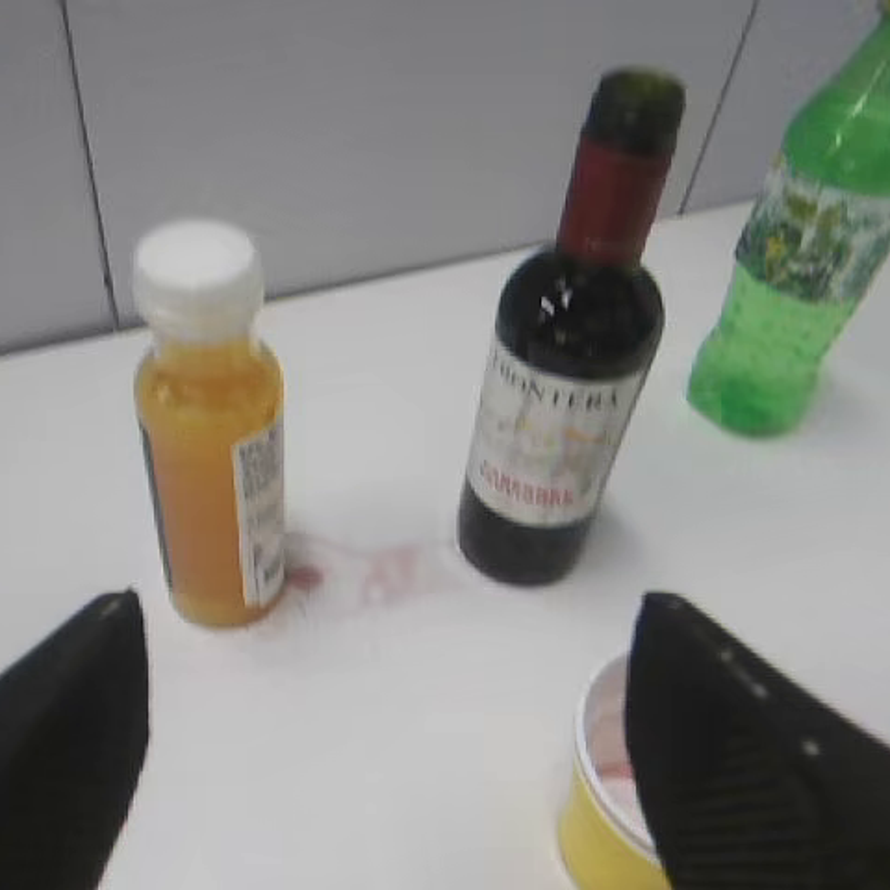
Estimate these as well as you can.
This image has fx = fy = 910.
the paper cup located at column 607, row 844 side-to-side offset from the fingertips: right by 0.07 meters
wrist-cam vertical offset from the gripper's centerline to the paper cup located at column 607, row 844: down by 0.14 meters
required lateral move for the bottle located at column 577, row 332: right
the paper cup located at column 607, row 844 depth along approach from the fingertips: 0.11 meters
